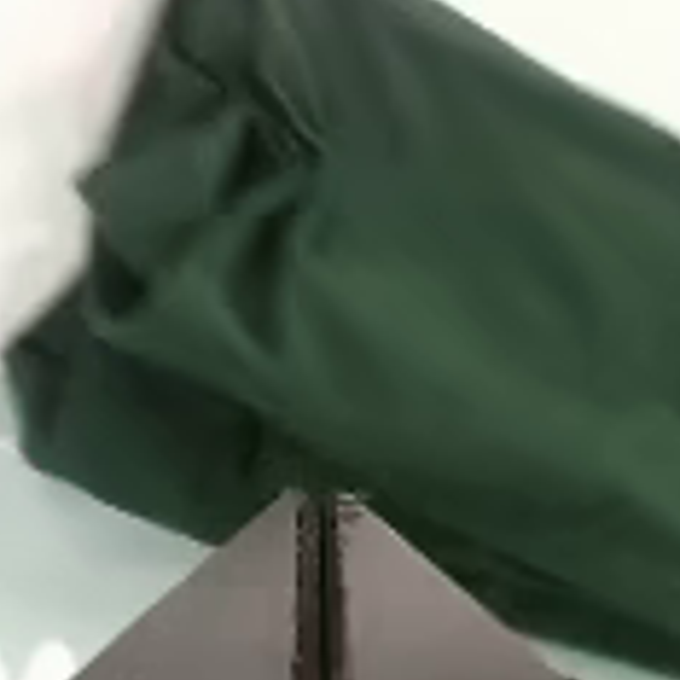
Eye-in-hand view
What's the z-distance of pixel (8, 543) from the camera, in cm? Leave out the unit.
38.1
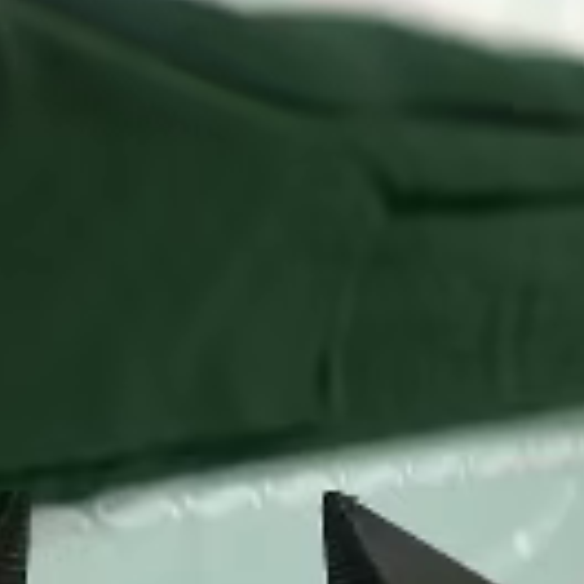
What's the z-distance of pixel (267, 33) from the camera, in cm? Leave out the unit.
40.4
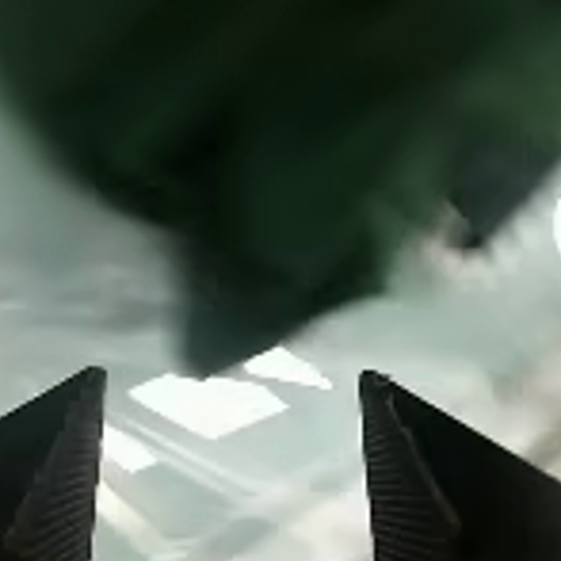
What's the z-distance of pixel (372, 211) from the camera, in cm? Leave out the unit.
36.1
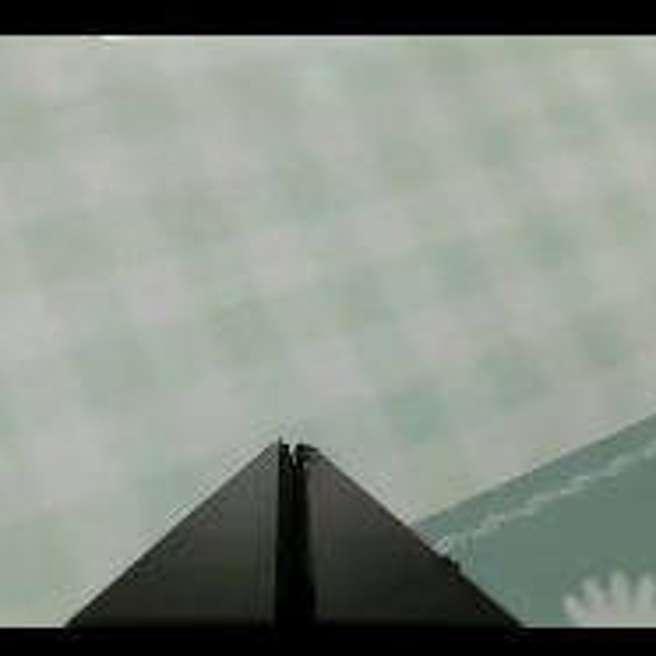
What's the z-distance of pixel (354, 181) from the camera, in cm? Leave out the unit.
53.7
